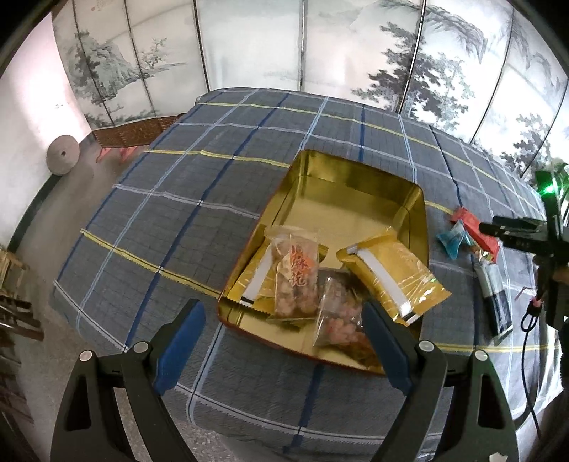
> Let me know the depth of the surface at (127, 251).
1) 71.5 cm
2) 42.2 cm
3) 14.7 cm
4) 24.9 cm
4)
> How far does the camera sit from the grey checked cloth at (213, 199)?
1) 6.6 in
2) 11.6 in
2)
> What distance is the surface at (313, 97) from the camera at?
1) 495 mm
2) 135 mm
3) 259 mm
1)
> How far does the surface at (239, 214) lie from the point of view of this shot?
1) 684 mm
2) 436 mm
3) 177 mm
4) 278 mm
4)
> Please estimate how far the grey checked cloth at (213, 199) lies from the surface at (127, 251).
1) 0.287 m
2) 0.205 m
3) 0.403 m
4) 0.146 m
4)
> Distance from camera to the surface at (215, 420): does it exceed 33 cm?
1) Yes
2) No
2)
